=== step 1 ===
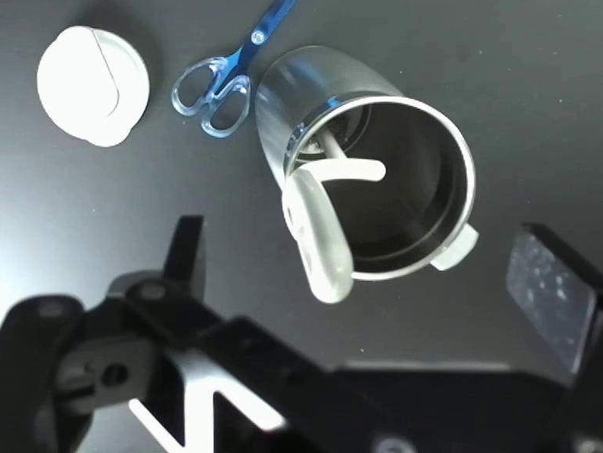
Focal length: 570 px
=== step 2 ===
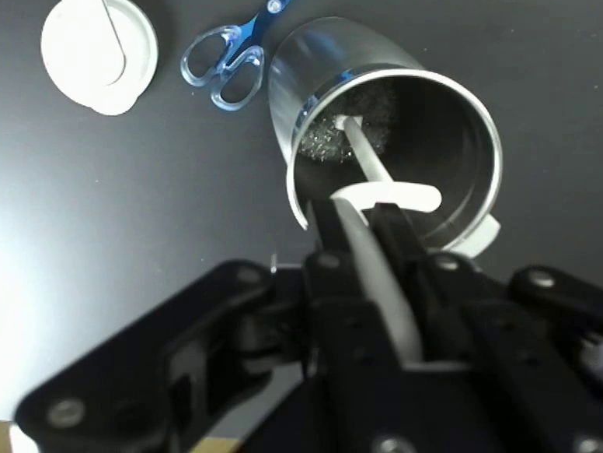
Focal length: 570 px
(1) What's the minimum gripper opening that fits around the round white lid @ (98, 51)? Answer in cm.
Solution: 8.8
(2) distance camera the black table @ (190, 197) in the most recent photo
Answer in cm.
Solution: 48.3
